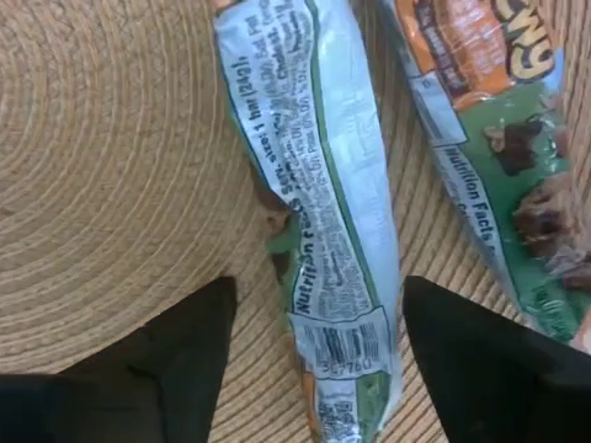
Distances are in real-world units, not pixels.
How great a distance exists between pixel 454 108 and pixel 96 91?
0.251 feet

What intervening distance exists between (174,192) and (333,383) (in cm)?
5.7

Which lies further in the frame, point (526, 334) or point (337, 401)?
point (337, 401)

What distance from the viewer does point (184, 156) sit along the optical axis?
8.4 cm

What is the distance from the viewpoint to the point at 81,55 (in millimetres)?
73

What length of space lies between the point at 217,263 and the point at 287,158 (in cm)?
3.1

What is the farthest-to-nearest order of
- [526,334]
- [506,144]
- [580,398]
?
[506,144] > [526,334] > [580,398]

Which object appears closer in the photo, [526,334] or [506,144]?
[526,334]

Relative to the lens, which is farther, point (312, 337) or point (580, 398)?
point (312, 337)

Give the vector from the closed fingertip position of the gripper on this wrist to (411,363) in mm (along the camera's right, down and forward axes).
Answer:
(30, 24, 14)

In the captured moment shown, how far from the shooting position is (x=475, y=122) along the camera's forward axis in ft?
0.304

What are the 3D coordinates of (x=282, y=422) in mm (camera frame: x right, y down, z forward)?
(-4, 58, 114)

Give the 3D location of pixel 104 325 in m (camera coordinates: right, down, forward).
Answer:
(-0.043, 0.023, 0.086)

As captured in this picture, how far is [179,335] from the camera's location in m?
0.070

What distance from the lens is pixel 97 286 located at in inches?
3.29

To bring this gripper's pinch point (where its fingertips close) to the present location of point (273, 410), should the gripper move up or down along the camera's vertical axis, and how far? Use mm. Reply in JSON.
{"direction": "down", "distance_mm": 34}

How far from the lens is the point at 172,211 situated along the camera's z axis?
0.284 ft

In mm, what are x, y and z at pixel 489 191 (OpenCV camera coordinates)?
(48, -7, 100)

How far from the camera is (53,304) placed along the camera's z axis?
81mm

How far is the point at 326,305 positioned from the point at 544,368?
4.2 cm

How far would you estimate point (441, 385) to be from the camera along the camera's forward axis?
0.087 metres

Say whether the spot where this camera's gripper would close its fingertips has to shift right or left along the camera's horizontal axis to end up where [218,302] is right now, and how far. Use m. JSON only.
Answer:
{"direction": "left", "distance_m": 0.023}

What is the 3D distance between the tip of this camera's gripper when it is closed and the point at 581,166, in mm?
86

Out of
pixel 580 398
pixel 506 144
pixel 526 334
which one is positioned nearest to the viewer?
pixel 580 398

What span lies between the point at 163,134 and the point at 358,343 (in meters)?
0.063

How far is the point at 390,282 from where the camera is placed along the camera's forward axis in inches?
3.61
